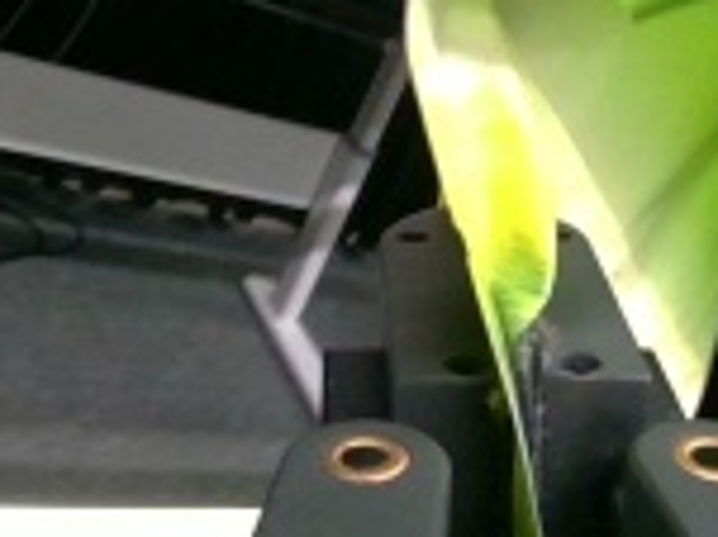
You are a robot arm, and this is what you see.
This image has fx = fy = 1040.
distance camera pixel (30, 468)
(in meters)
1.346 meters
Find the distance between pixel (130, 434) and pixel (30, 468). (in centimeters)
17.0 centimeters
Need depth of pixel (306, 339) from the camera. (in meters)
1.850 meters
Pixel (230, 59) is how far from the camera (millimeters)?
1743 millimeters
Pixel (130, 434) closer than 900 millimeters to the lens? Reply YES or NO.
NO
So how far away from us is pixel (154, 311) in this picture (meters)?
1.782 meters
